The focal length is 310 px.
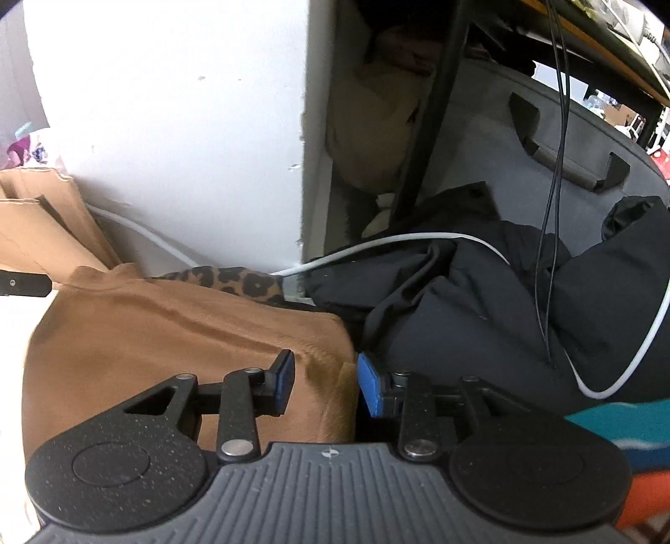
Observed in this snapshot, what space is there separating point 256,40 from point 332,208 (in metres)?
0.352

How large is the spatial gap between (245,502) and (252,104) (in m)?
0.203

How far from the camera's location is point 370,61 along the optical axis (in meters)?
0.479

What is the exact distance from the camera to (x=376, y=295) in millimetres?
277

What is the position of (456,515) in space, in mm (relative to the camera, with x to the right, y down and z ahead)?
(20, 38, 37)

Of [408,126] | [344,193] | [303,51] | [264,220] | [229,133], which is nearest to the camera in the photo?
[303,51]

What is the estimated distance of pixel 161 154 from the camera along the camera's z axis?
0.661ft

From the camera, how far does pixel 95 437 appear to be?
4.8 cm

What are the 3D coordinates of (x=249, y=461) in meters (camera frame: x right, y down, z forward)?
(-0.015, 0.035, 0.052)

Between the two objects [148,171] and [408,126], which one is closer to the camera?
[148,171]

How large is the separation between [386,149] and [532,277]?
0.283 meters

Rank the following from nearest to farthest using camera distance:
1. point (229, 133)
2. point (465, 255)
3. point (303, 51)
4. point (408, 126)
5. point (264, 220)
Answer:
point (303, 51) < point (229, 133) < point (264, 220) < point (465, 255) < point (408, 126)

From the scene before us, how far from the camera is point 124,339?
189 millimetres

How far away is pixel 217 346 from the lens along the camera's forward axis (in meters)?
0.208

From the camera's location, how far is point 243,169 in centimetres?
21.5

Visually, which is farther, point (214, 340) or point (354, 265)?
point (354, 265)

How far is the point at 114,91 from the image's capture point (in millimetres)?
154

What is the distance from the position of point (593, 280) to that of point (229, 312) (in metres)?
0.317

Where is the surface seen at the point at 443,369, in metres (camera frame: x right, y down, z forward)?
(0.084, 0.066, 0.215)

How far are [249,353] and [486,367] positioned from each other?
0.165 meters

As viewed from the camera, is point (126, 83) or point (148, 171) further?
point (148, 171)

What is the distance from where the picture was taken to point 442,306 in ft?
0.819

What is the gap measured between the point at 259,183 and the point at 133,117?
0.115 metres
